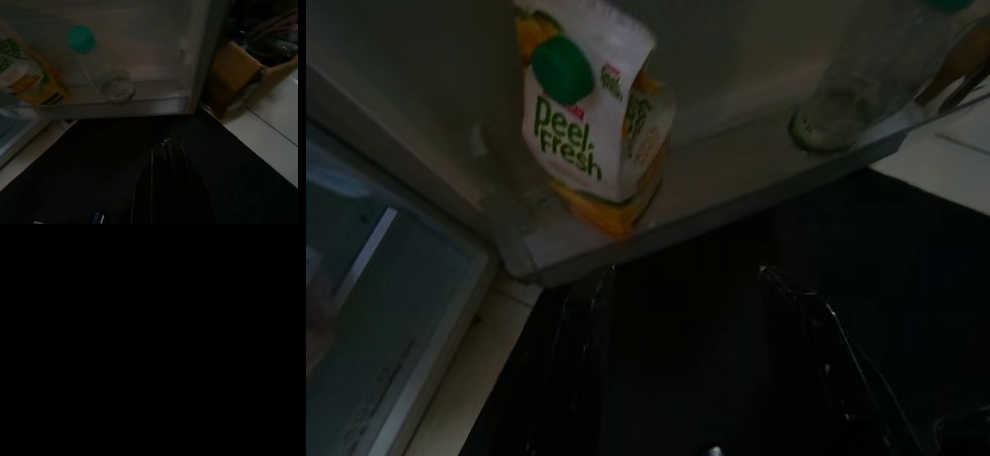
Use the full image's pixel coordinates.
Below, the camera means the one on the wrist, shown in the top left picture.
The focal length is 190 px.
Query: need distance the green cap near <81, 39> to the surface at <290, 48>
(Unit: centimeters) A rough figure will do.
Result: 45 cm
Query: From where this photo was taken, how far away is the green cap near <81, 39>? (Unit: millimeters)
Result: 215 mm
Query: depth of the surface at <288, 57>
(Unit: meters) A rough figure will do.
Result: 0.43 m
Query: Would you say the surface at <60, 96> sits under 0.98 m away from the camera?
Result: Yes
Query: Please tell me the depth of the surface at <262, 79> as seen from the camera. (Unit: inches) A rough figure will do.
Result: 16 in
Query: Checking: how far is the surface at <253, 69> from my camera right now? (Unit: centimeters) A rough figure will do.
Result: 40 cm
